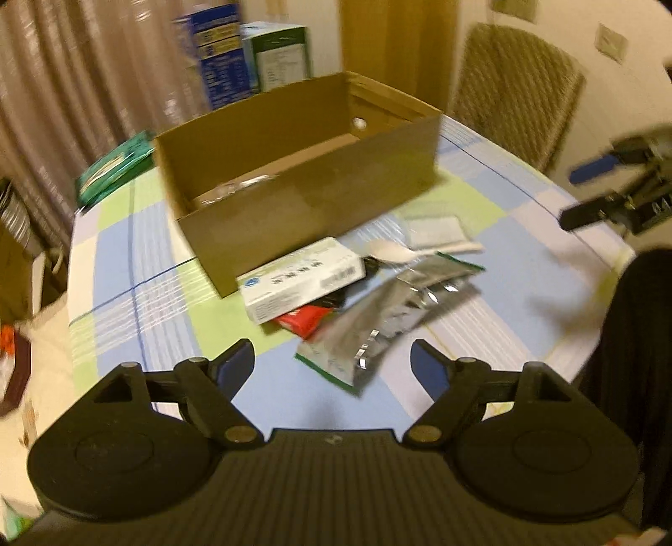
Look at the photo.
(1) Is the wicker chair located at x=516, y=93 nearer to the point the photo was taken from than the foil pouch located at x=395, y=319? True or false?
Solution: false
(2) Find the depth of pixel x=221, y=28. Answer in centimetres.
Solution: I'd estimate 40.2 centimetres.
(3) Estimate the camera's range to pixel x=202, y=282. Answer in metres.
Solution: It's about 0.365 metres away.
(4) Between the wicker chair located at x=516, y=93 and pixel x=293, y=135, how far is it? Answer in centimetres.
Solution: 74.5 centimetres
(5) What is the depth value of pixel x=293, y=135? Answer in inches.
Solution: About 19.2 inches.
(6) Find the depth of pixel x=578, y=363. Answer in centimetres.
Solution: It's 25.8 centimetres away.
